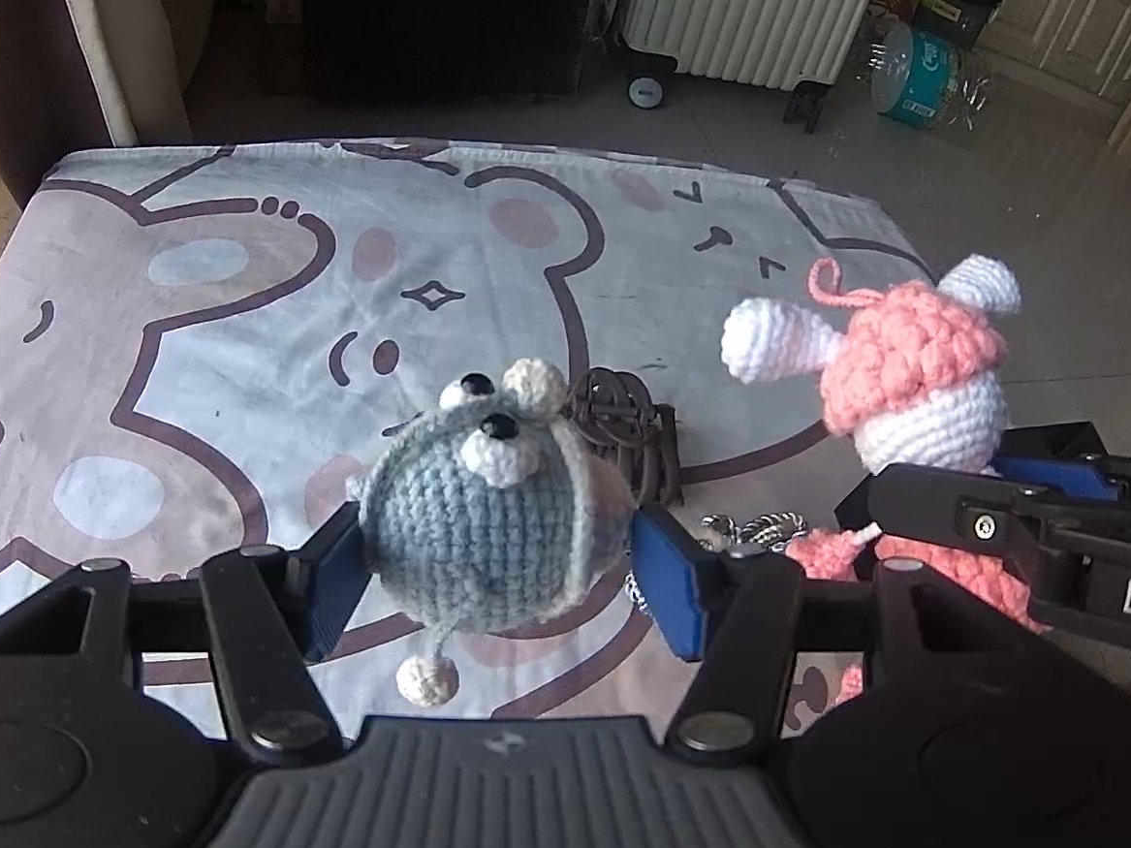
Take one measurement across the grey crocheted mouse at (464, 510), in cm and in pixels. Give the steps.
True span ≈ 4.8 cm
Opposite edges: (404, 430), (546, 619)
Apparent span = √((546 − 404)² + (619 − 430)²) = 236 px
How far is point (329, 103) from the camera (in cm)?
83.5
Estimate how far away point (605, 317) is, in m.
0.44
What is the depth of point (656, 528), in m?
0.12
